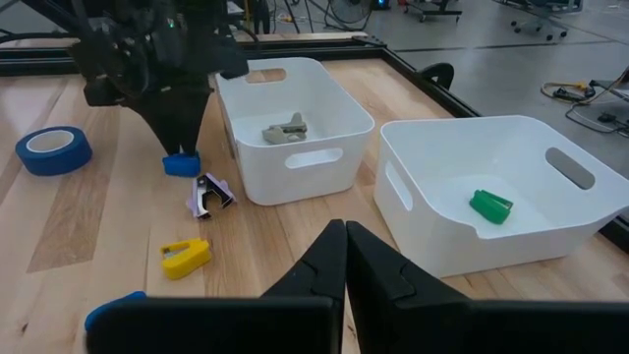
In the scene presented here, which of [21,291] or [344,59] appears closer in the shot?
[21,291]

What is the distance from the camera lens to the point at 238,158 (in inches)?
12.75

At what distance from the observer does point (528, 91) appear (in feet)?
9.17

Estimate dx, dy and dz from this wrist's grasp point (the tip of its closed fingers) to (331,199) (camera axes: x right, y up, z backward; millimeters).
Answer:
(7, -2, -241)

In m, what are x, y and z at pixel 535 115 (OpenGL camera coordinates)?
(1.705, 0.504, -2.478)

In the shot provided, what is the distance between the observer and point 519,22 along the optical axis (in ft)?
15.12

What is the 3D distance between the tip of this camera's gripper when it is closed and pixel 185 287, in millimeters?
202

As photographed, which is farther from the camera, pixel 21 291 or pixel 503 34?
pixel 503 34

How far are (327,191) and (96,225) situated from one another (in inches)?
8.88

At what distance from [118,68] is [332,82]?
227 millimetres

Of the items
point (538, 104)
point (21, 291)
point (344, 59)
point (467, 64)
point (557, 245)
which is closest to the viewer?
point (21, 291)

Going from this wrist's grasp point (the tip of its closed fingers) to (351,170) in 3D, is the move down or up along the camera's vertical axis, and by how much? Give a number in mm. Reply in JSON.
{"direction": "up", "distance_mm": 29}

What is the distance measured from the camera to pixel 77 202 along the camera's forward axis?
31.8 centimetres

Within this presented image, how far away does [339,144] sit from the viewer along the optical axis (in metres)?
0.30

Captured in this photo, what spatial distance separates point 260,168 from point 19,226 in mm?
226

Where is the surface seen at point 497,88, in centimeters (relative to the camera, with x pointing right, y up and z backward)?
(161.4, 81.8, -282.9)

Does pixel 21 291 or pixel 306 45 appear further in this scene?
pixel 306 45

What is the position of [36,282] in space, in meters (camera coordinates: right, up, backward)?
(-0.220, -0.081, -0.252)

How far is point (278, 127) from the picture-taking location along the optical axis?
1.333ft

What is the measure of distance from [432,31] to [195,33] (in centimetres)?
437.7

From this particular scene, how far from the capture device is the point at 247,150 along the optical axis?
28.3 centimetres

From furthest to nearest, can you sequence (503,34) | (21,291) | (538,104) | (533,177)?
1. (503,34)
2. (538,104)
3. (533,177)
4. (21,291)

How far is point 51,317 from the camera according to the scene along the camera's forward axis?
0.766 ft

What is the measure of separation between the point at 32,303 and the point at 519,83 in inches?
140.12

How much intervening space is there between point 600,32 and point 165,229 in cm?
566.6

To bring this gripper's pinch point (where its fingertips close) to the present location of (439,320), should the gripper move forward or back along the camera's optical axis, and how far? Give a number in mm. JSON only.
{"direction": "back", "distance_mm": 68}

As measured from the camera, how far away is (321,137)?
43.3 cm
